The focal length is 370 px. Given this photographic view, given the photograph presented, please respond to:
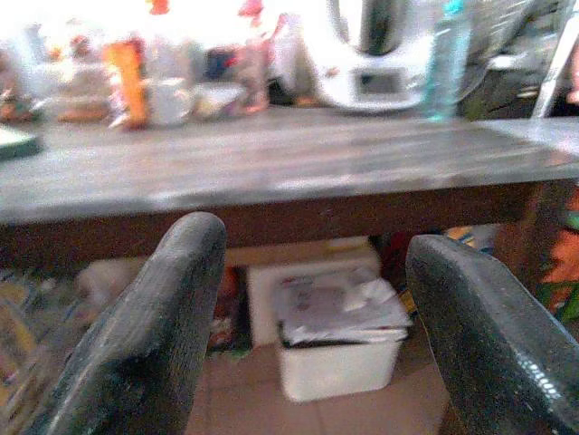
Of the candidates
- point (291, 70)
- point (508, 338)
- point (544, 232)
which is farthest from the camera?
point (291, 70)

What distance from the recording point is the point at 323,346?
2.849ft

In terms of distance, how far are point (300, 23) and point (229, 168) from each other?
0.660 m

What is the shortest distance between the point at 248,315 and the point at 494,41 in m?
1.012

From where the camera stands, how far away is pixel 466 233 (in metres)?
0.890

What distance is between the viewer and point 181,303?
67 millimetres

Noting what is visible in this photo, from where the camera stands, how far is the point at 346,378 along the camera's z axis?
944 mm

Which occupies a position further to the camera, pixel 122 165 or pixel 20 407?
pixel 20 407

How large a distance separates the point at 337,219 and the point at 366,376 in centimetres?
64.3

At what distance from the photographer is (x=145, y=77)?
27.42 inches

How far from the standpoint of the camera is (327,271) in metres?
1.038

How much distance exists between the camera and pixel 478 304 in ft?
0.225

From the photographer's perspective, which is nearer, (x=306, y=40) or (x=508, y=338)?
(x=508, y=338)

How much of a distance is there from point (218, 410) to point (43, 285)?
1.747 ft

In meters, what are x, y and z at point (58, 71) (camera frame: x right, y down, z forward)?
(-0.480, -0.294, 0.756)

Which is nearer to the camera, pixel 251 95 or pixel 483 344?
pixel 483 344

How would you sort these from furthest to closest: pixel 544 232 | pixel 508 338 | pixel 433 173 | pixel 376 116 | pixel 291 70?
pixel 291 70, pixel 376 116, pixel 544 232, pixel 433 173, pixel 508 338

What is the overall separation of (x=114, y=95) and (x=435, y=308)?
74.0 centimetres

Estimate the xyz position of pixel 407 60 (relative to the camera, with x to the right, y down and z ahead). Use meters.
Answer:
(0.271, -0.359, 0.857)

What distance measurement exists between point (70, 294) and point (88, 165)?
57.7 centimetres

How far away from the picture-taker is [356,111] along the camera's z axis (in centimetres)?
85.1

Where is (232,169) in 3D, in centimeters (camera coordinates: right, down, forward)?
(-7.8, -5.8, 48.2)

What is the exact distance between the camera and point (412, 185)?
46.1 cm
